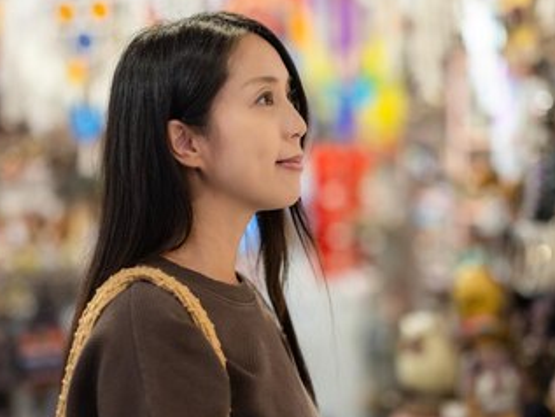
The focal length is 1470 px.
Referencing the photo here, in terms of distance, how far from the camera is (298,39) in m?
8.50

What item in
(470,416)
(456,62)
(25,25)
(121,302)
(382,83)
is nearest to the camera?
(121,302)

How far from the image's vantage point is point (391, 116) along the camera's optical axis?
9.14 meters

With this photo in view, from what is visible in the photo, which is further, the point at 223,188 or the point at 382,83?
the point at 382,83

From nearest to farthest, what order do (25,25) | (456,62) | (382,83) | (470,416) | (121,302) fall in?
(121,302)
(470,416)
(25,25)
(456,62)
(382,83)

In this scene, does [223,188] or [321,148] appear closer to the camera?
[223,188]

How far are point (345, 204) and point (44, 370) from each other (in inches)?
116

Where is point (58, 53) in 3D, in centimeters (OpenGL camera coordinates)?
(-87, 61, -588)

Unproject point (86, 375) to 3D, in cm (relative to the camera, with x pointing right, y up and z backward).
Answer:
(-23, -20, -177)

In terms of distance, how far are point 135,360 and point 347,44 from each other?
314 inches

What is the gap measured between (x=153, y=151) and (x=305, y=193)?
6943 mm

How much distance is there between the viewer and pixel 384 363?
8.11 metres

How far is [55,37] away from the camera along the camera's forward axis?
19.3ft

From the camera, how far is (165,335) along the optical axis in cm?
173

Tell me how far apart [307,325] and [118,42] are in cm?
237

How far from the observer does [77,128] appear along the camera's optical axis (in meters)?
6.15

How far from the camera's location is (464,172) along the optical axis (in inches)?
272

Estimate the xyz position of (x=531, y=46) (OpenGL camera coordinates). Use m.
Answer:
(0.99, 0.63, -5.72)

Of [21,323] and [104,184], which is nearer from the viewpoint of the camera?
[104,184]

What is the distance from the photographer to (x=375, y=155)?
30.1 ft

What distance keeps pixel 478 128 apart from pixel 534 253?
193cm

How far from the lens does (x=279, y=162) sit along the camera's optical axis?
194 cm

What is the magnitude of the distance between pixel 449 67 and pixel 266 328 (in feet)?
20.3
